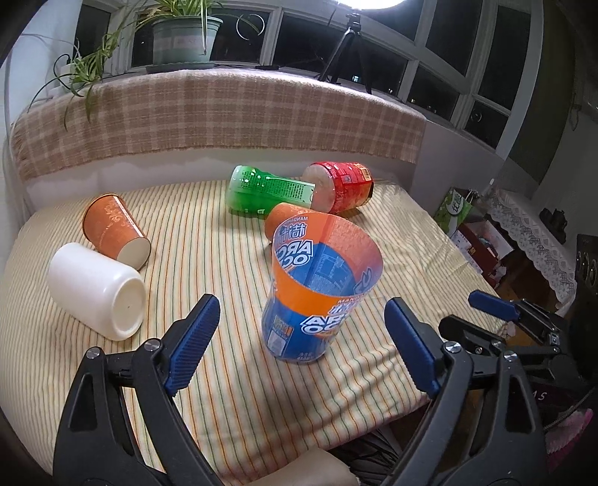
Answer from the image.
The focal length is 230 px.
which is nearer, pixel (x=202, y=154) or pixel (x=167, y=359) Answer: pixel (x=167, y=359)
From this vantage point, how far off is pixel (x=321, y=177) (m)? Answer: 0.322 m
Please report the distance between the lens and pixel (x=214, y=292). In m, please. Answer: 0.225 m
